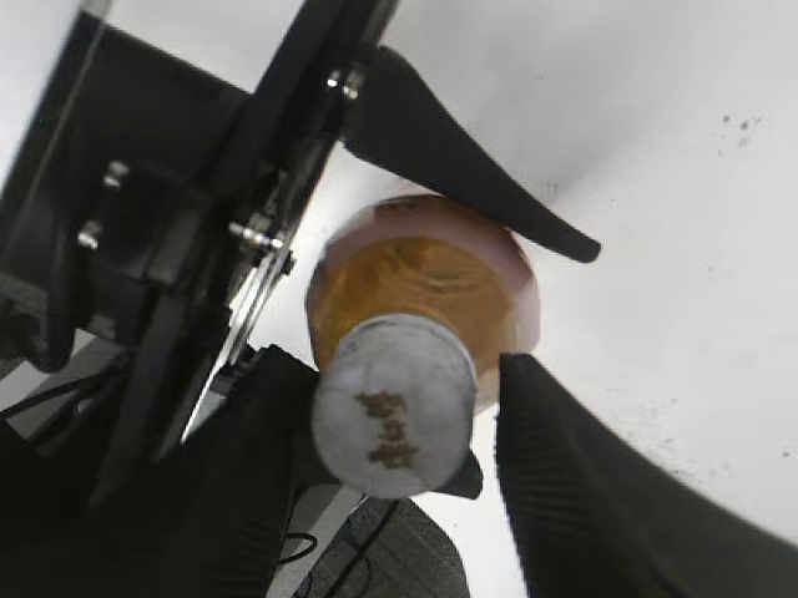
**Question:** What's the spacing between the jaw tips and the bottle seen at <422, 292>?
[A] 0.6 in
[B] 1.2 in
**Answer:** B

